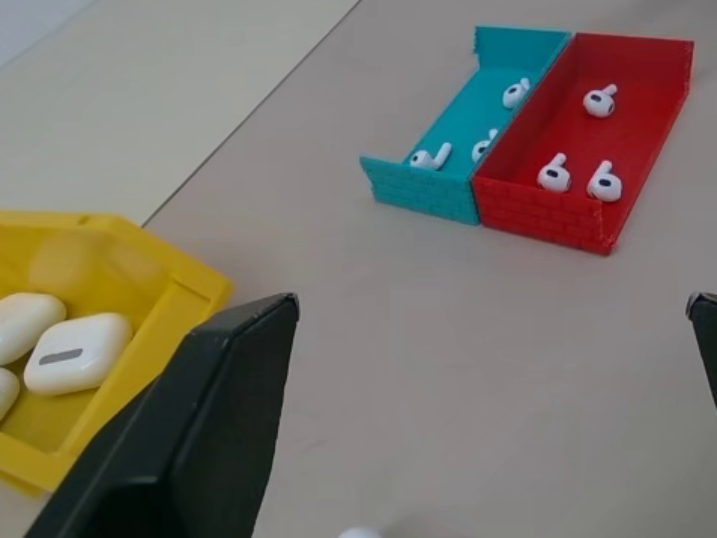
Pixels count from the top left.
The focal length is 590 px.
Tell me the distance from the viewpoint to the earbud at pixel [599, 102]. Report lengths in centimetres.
about 34.8 centimeters
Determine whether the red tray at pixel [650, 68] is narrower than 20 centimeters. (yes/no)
yes
